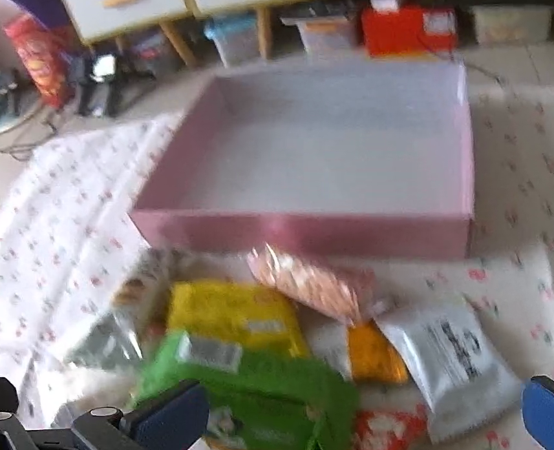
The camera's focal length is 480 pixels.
Kindly provide the distance between the empty pink box at pixel (301,227) and the spot at pixel (110,108). Report lengths in centimetres. Round it. Format: JSON Answer: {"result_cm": 113}
From where this photo was taken, how far away is the spot at pixel (266,175) in centimetres? Round it. Format: JSON Answer: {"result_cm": 41}
camera to the empty pink box at pixel (301,227) distance pls
Report lengths in centimetres. Round it. Format: JSON Answer: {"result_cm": 32}
Can you tell me which is farther away, the green pack at pixel (249,402) or the spot at pixel (517,158)? Format: JSON Answer: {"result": "spot at pixel (517,158)"}
distance from camera to the yellow pack at pixel (230,312) in centimetres? Round it. Format: JSON Answer: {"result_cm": 28}
Need to know the nearer one: the spot at pixel (92,387) or the spot at pixel (110,108). Format: JSON Answer: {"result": "spot at pixel (92,387)"}
